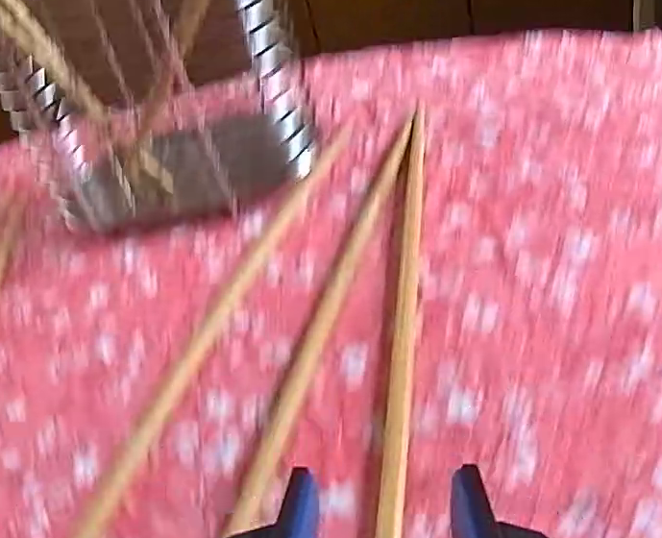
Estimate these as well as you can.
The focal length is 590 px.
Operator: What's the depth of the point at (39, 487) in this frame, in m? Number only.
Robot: 0.181
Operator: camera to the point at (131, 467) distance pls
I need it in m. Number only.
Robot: 0.178
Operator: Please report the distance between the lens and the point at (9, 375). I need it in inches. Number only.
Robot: 9.0
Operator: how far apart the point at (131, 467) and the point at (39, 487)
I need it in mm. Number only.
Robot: 40
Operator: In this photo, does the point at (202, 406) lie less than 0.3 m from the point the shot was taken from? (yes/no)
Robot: Yes.
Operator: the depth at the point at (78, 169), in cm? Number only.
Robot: 27.3
